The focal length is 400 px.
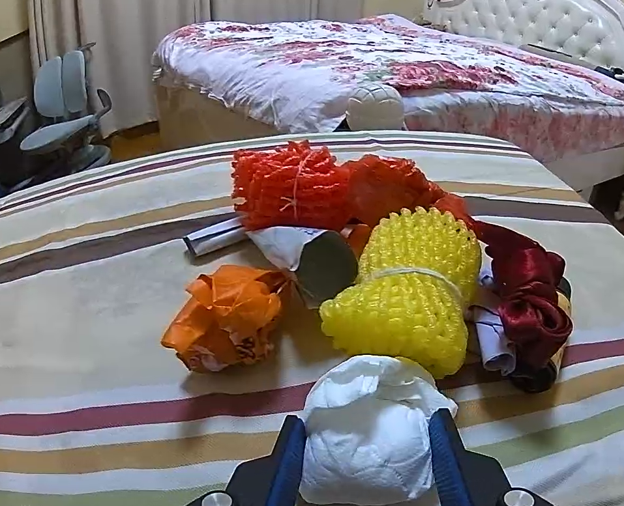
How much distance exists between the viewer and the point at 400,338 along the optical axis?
12.7cm

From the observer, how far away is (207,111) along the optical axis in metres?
1.191

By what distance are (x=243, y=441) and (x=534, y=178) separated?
0.343 metres

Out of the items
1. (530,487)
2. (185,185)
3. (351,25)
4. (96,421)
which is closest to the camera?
(530,487)

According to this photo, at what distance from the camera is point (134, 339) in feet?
0.602

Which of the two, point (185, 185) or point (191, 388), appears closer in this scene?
point (191, 388)

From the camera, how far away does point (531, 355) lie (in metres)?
0.130

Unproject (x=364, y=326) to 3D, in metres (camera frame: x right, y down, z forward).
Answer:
(0.017, 0.024, 0.130)

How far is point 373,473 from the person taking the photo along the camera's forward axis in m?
0.099

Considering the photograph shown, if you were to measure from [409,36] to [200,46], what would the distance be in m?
1.161

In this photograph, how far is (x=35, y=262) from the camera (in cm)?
25.3

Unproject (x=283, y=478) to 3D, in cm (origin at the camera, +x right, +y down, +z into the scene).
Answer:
(-0.8, 5.2, 8.3)

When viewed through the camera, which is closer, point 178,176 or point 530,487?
point 530,487

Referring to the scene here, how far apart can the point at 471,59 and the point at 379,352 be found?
48.46 inches

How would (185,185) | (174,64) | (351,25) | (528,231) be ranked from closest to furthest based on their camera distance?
(528,231), (185,185), (174,64), (351,25)

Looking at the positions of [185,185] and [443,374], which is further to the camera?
[185,185]

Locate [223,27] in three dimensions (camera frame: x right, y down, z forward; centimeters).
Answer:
(-47.3, -115.0, 175.7)

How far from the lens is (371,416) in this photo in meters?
0.110

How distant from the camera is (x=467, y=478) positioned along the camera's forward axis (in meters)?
0.075

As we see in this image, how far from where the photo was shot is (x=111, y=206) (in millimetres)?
311

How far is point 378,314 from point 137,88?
2860mm

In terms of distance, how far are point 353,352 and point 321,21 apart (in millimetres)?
2405

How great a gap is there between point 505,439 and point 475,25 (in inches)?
114.03
